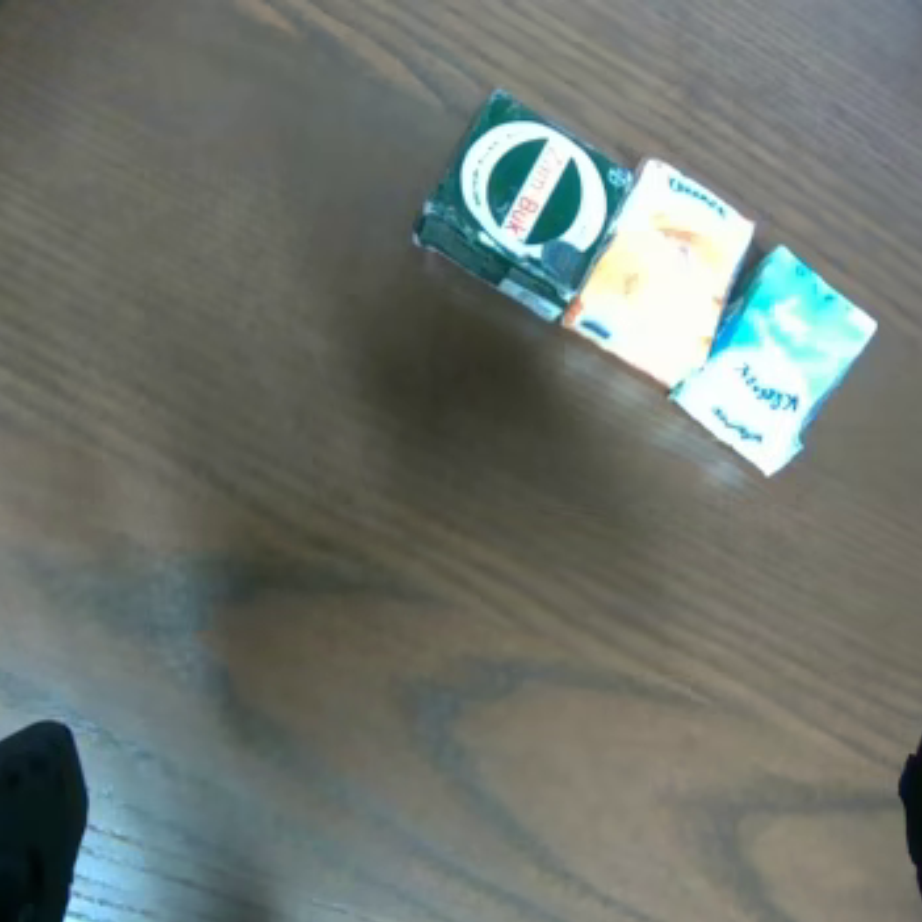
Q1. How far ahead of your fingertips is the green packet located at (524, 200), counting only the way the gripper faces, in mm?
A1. 248

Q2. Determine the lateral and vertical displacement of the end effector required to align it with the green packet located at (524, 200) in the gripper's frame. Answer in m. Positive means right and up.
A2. 0.014, 0.026

